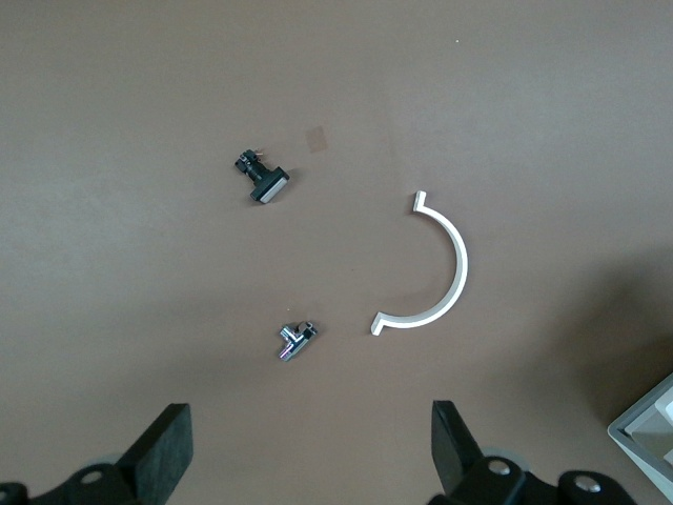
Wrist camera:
Prompt: How far away from the viewer does the spot at pixel x=120, y=449 sit? Reply in plain English.
Response: 22.3 inches.

Prompt: Can you tell how far the spot at pixel x=587, y=477 is from the camera? Reply in plain English.
Response: The depth is 3.8 inches.

Prompt: dist the spot at pixel x=120, y=449 to the spot at pixel x=468, y=448? Reply in plain English.
Response: About 23.9 inches.

Prompt: distance camera the spot at pixel x=35, y=117
Reply in plain English.
Response: Close to 20.2 inches.

